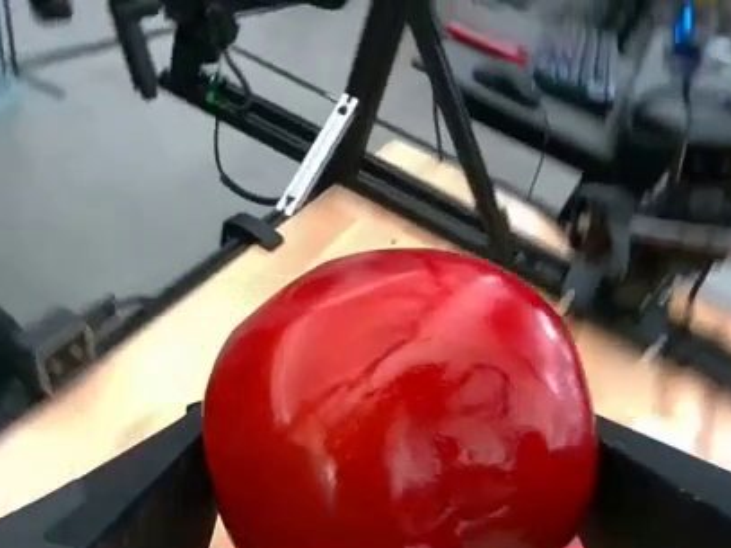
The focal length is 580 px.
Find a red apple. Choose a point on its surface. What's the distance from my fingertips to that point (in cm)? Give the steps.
Where the fingertips would meet: at (398, 425), depth ~ 10.9 cm
Red apple: at (397, 441), depth ~ 7.3 cm
Ahead = object depth - fingertip depth = 7.3 - 10.9 = -3.6 cm
Right of the fingertips ~ -0.4 cm
Down from the fingertips ~ -0.4 cm
Total distance = sqrt(ahead**2 + right**2 + down**2) = sqrt((-3.6)**2 + (-0.4)**2 + (-0.4)**2) = 3.6 cm
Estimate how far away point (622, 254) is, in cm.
45.0
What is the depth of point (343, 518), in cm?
7.3
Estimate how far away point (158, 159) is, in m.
2.131
